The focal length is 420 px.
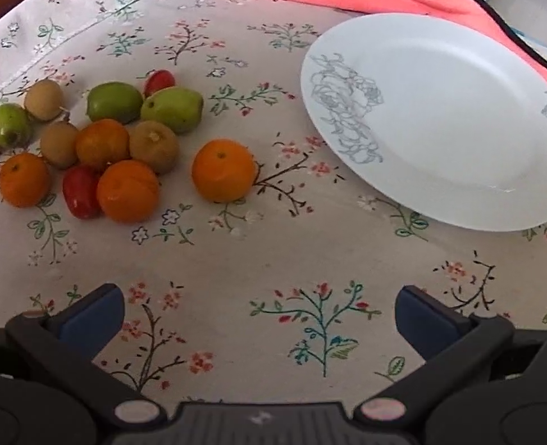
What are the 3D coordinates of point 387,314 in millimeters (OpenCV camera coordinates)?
(55, 45, 193)

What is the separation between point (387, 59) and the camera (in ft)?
0.94

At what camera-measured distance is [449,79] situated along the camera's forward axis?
279 mm

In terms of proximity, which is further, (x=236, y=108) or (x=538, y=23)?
(x=538, y=23)

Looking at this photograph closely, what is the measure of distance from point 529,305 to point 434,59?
7.76 inches

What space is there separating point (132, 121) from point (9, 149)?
9.1 cm

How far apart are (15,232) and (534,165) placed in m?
0.33

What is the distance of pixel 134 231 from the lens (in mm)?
213

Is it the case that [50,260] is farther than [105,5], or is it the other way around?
[105,5]

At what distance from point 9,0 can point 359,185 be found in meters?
0.33

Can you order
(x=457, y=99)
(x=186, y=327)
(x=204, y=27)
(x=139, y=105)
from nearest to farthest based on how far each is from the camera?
(x=186, y=327) → (x=139, y=105) → (x=457, y=99) → (x=204, y=27)

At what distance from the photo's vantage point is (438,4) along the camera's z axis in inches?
12.33

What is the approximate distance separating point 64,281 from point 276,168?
13.1 centimetres

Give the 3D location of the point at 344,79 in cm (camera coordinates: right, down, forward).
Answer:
(4.8, -9.4, 26.4)

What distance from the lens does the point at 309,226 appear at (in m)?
0.22

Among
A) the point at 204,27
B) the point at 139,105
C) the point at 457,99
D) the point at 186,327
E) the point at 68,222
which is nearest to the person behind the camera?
the point at 186,327

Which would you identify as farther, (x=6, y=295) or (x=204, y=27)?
(x=204, y=27)

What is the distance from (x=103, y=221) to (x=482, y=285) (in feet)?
0.68

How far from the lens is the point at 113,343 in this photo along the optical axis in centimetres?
18.4

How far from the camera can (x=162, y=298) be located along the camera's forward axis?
196 mm

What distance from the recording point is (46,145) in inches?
8.54

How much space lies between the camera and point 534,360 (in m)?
0.07

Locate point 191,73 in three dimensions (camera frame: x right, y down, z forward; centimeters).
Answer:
(-5.6, -10.2, 27.3)
